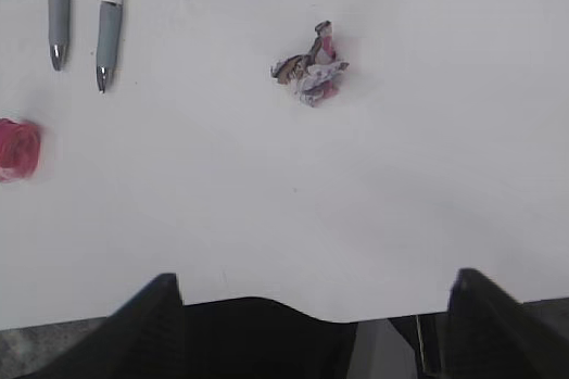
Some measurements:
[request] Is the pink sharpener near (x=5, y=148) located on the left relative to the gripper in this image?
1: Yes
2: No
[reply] 1
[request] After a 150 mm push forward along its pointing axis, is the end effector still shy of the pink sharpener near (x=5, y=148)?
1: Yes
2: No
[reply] 1
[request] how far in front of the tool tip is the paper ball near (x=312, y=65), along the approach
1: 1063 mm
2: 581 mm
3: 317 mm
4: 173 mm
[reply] 4
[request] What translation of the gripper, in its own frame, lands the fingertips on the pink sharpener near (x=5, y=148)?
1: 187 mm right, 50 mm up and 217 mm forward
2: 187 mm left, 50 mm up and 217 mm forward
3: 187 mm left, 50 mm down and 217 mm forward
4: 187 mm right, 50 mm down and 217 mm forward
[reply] 3
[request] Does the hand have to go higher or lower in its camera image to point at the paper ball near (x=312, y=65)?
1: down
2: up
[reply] 2
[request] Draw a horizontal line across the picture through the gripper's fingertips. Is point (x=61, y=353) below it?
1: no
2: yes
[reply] 2
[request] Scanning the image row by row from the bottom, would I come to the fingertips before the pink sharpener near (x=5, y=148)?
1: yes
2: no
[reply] 1
